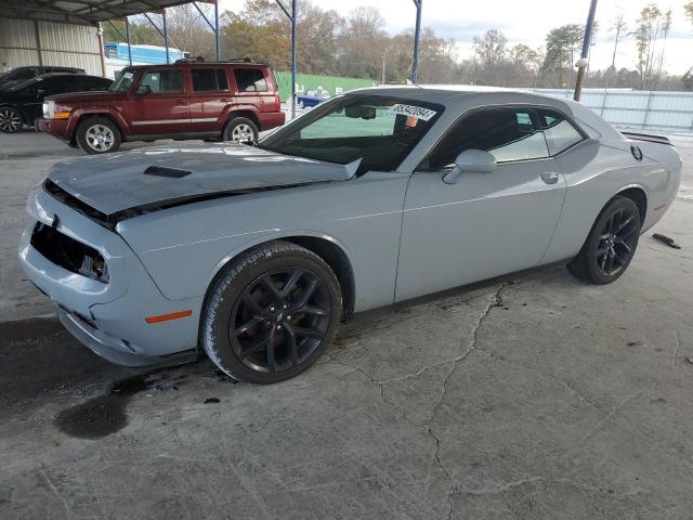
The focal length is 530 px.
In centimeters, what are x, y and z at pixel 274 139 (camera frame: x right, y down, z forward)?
(-54, -90, 392)

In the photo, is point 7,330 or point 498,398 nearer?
point 498,398

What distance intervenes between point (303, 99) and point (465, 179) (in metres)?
28.5

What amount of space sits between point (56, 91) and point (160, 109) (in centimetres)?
530

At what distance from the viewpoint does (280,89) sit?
41656 mm

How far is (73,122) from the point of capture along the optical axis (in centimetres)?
1002

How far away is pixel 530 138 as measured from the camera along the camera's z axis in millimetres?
3619

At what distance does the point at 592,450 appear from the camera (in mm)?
2414

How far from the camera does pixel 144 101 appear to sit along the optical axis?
10336 millimetres

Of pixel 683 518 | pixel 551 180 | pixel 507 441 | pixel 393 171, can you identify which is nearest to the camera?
pixel 683 518

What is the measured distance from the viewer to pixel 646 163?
4.30m

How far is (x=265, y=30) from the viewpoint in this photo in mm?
64812

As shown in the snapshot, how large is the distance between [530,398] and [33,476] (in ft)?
7.66

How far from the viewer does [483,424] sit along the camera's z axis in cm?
256

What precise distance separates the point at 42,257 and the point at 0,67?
2878 cm

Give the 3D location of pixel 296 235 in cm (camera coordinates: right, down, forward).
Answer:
(-25, -12, 264)

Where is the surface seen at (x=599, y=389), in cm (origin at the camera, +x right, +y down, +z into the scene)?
(140, 72, 292)

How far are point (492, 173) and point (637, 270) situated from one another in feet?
8.45

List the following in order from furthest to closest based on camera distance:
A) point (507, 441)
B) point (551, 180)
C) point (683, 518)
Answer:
point (551, 180)
point (507, 441)
point (683, 518)

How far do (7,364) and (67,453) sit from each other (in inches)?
39.4

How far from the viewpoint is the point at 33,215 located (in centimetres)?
289

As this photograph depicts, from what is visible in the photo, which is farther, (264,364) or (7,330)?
(7,330)
